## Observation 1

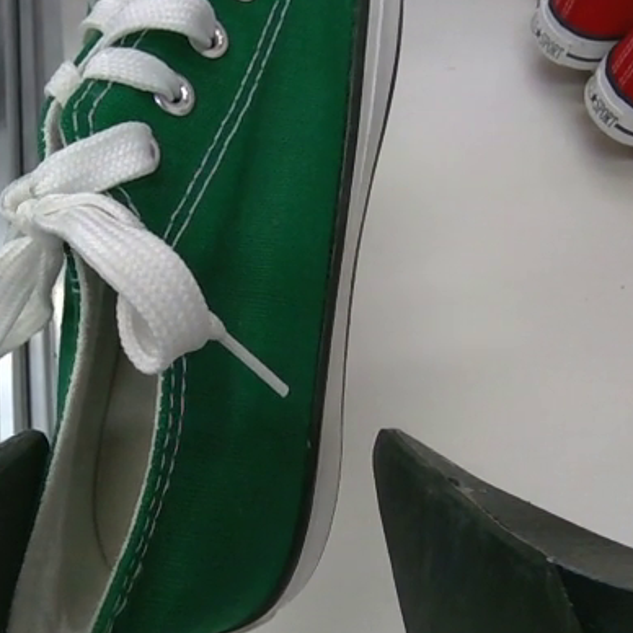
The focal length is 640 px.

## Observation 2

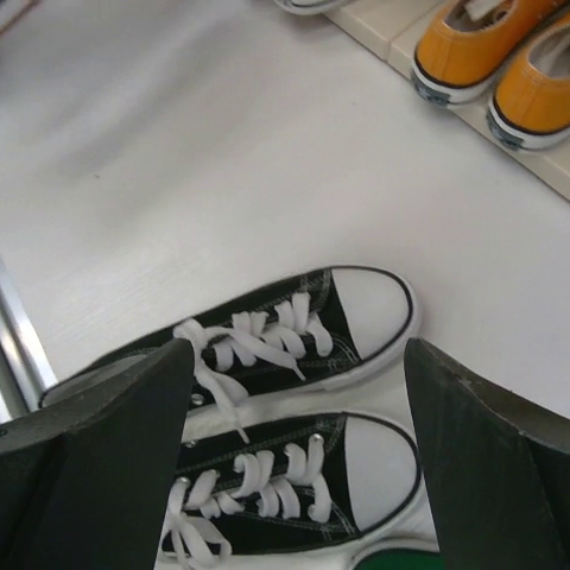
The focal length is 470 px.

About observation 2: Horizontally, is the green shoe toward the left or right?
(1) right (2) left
(1)

